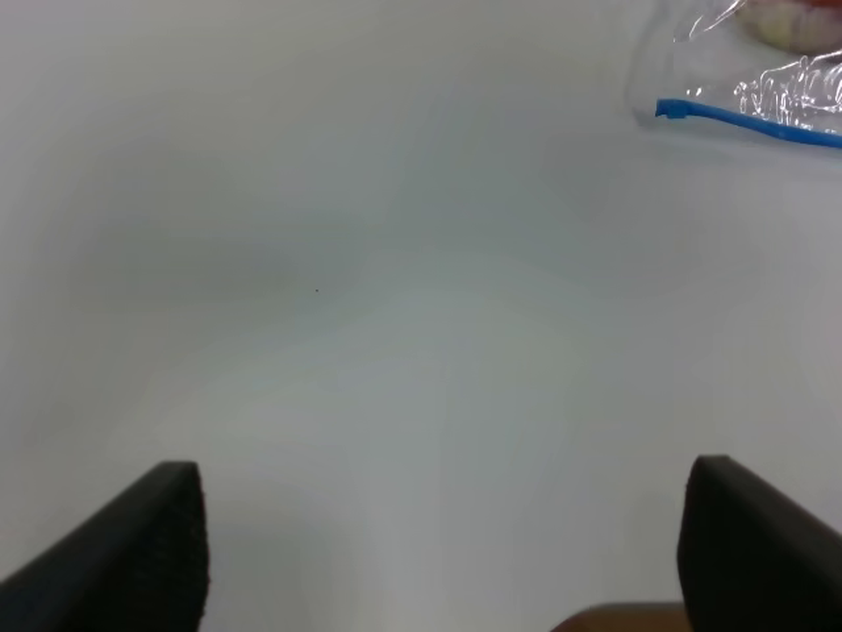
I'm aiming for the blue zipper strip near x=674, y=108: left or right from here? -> Right
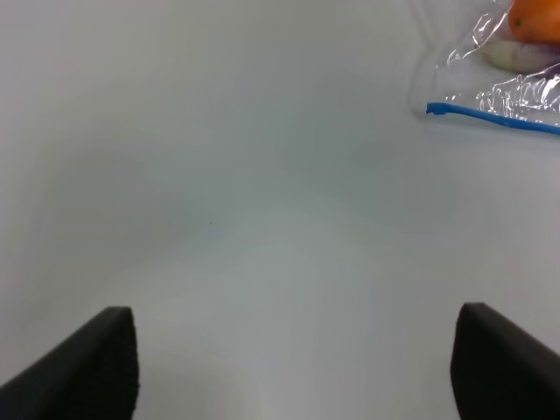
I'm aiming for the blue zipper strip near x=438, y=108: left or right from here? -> Right
